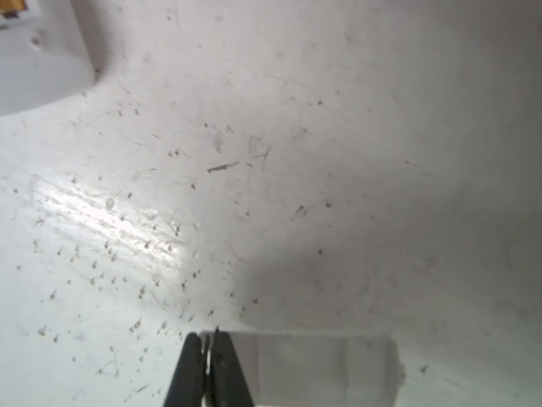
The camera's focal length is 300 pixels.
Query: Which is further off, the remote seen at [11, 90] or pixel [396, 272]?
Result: pixel [396, 272]
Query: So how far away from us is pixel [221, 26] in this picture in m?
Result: 0.095 m
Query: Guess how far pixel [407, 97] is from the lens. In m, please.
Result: 0.107 m
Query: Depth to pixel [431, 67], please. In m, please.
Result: 0.105 m
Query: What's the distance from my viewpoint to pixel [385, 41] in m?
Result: 0.102 m
